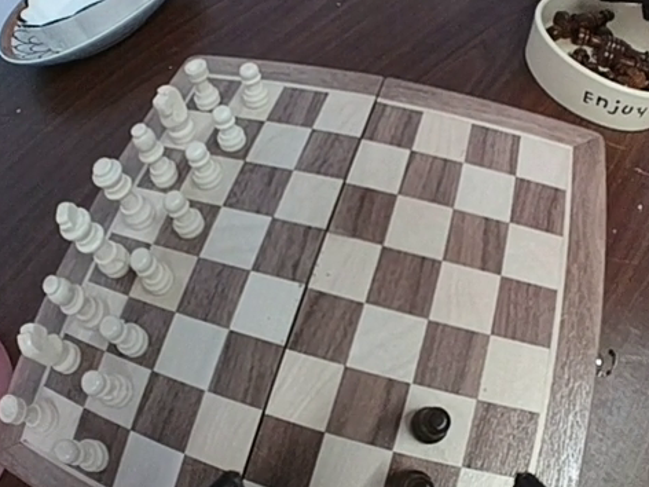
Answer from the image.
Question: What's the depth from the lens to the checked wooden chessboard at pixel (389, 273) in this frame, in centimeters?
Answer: ~21.5 centimeters.

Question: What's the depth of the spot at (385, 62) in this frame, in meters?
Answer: ~0.318 meters.

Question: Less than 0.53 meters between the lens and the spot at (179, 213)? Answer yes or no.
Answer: Yes.

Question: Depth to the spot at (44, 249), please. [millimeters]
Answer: ~274 millimeters.

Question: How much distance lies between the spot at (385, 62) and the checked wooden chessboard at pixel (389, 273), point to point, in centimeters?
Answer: ~17.9 centimeters.

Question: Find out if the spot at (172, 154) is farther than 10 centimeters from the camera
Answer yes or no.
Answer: Yes.

